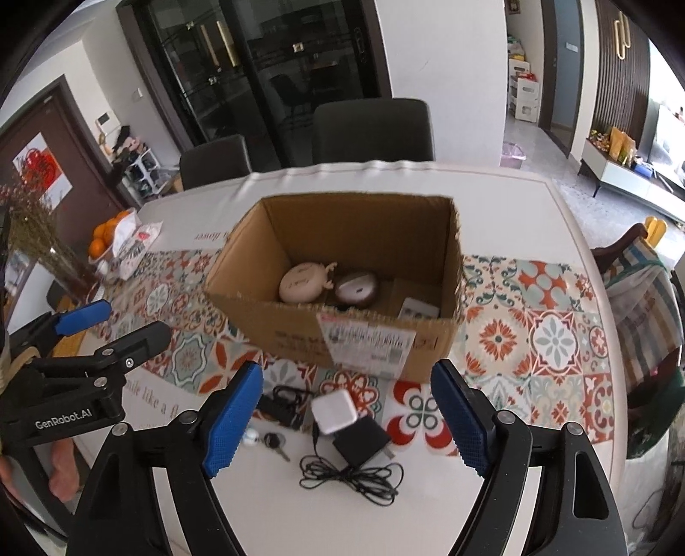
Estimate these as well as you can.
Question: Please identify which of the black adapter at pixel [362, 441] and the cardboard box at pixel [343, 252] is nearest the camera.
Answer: The black adapter is closer.

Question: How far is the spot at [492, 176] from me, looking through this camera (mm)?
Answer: The depth is 489 millimetres.

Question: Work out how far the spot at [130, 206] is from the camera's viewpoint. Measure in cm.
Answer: Somewhere near 165 centimetres.

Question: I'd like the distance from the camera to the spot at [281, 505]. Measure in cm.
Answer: About 23 centimetres.

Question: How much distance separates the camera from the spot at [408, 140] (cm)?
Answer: 66 centimetres or so.

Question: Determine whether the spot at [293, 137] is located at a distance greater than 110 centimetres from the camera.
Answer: Yes

